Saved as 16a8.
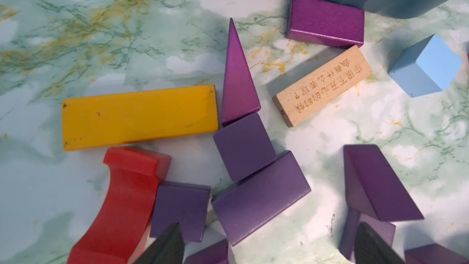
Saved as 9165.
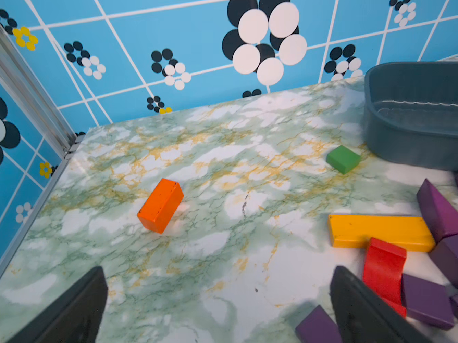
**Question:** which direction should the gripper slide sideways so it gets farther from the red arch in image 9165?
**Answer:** Left.

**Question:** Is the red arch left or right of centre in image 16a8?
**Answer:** Left.

